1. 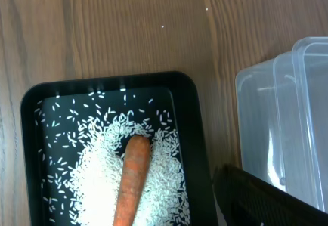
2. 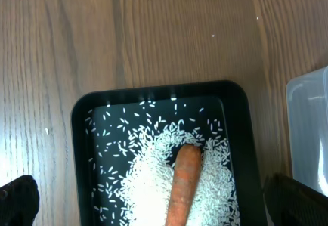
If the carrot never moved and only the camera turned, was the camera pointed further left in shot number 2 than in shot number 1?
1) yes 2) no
1)
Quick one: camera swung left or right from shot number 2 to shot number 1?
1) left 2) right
2)
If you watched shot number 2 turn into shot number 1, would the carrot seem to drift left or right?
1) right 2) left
2)
